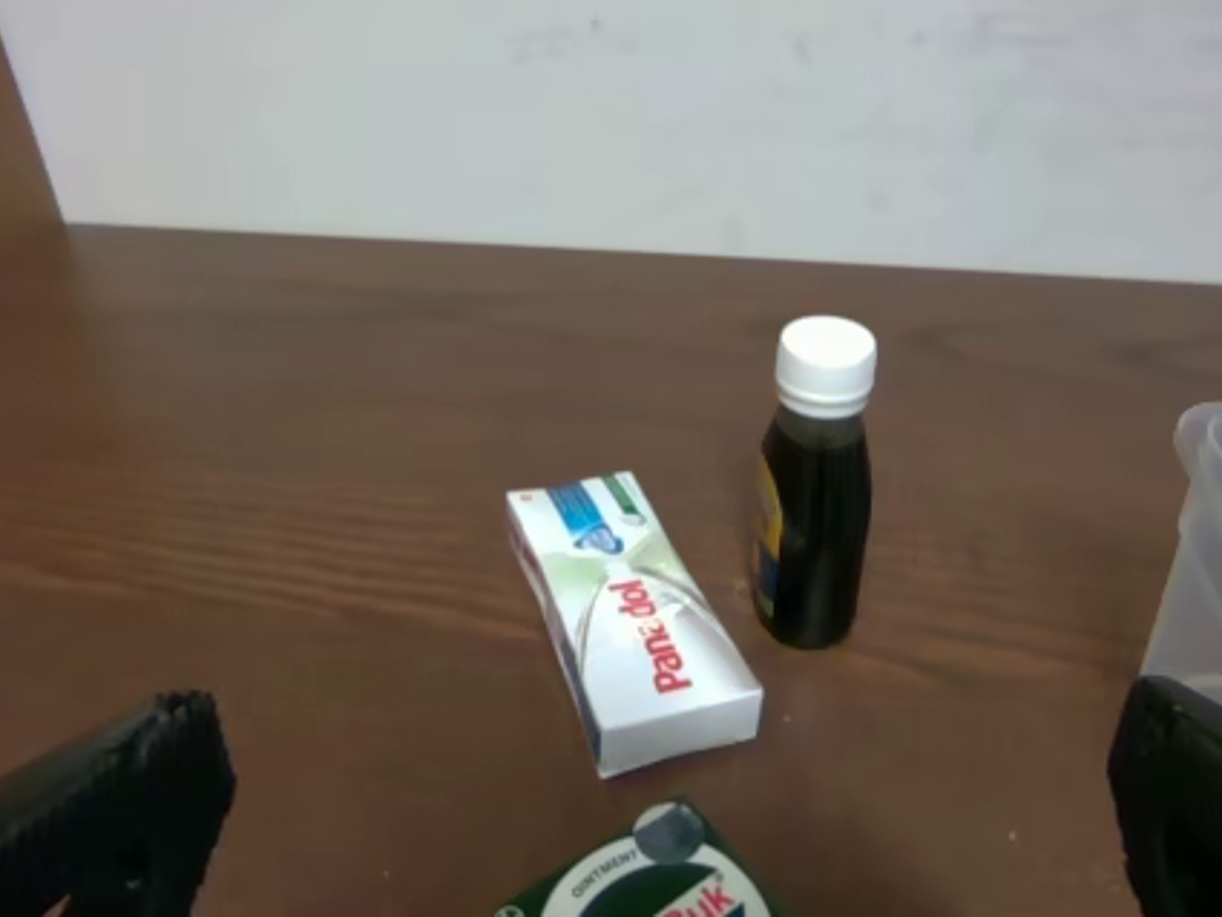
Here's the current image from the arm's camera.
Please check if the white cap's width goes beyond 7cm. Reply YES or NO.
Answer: NO
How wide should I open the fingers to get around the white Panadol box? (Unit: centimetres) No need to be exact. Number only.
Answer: 5
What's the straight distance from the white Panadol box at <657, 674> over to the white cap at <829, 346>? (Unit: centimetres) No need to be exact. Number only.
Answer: 11
